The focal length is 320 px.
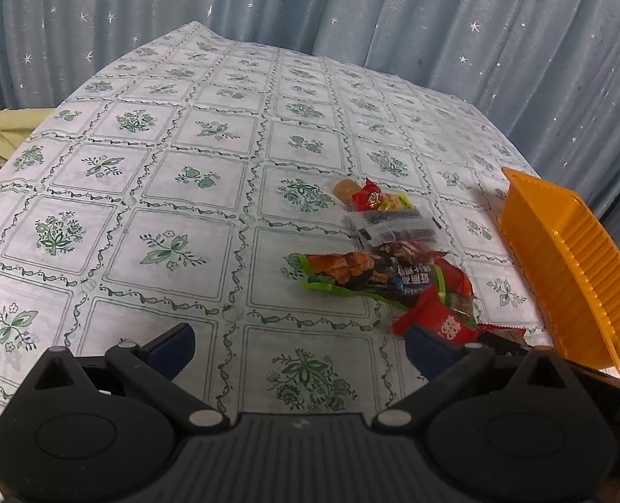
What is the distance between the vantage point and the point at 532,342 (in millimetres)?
243

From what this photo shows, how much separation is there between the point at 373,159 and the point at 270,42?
0.560m

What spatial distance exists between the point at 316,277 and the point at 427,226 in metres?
0.128

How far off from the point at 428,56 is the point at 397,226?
71.9 centimetres

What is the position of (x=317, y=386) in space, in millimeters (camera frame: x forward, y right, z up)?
(182, 5, -81)

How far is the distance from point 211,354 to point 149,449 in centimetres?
13.8

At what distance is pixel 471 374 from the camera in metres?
0.076

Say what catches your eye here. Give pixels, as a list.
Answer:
- orange plastic tray (568,256)

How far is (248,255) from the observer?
235 mm

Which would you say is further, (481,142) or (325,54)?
(325,54)

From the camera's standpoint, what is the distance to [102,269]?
7.55 inches

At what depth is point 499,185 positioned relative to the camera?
43.6cm

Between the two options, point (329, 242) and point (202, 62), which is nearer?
point (329, 242)

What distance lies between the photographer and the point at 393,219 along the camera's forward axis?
0.273 metres

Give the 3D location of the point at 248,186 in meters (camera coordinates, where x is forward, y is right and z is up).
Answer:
(0.285, -0.056, 0.059)

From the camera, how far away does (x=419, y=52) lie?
0.714 meters

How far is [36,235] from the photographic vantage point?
189mm

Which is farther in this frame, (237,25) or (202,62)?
(237,25)
